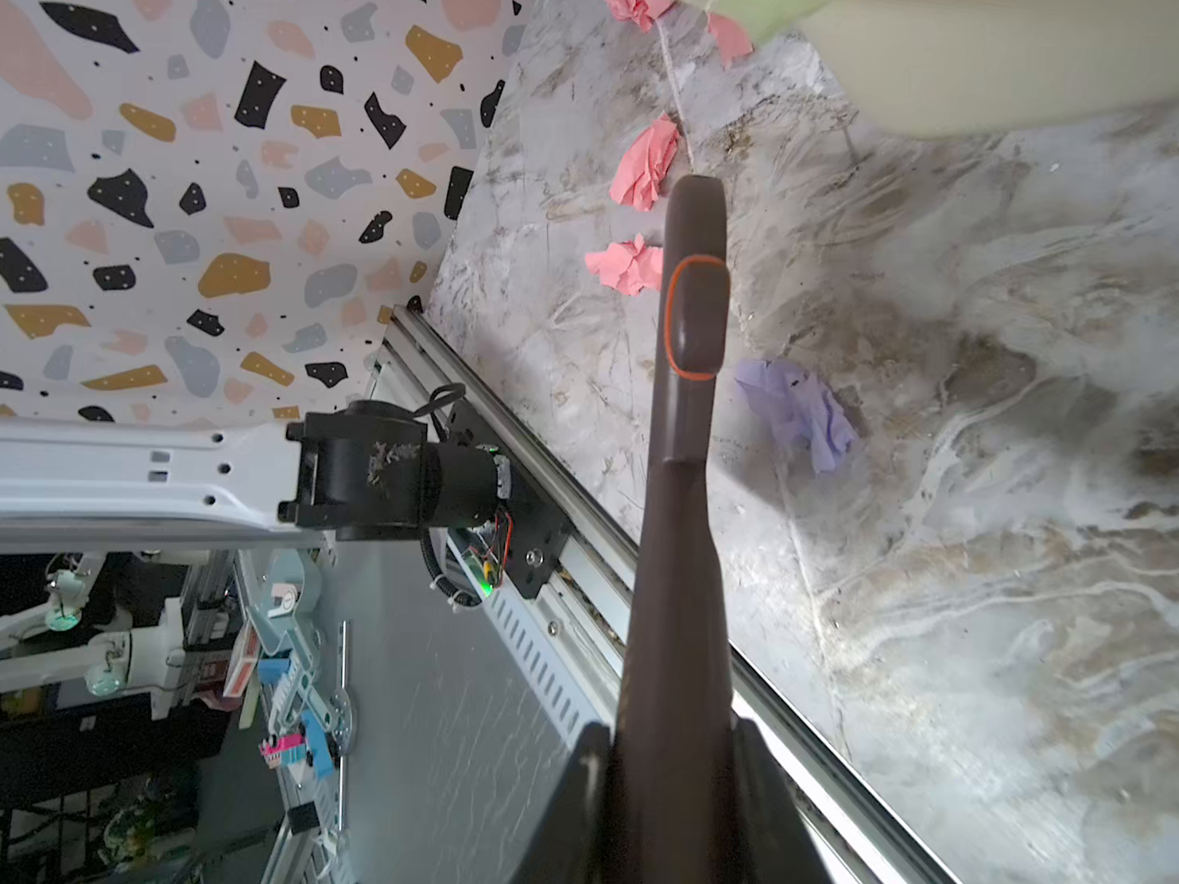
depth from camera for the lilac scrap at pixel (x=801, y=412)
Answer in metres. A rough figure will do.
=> Looks like 0.29 metres.
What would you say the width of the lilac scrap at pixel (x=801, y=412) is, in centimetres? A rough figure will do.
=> Around 4 centimetres across.
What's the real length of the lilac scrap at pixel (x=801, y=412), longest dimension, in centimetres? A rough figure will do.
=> About 8 centimetres, I think.
